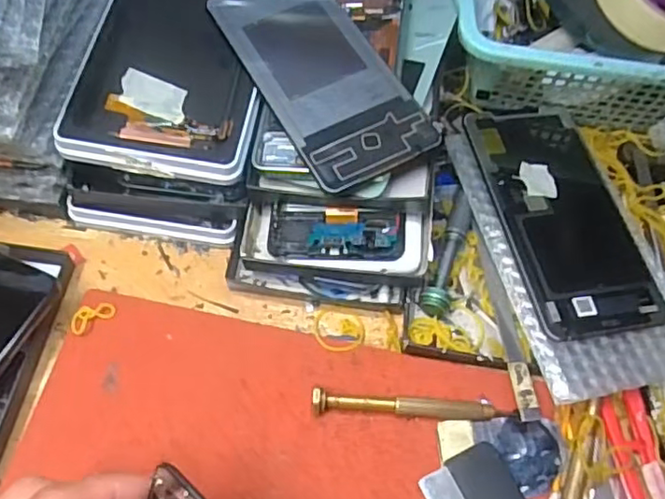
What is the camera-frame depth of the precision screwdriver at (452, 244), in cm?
34.5
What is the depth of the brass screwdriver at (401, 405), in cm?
30.6
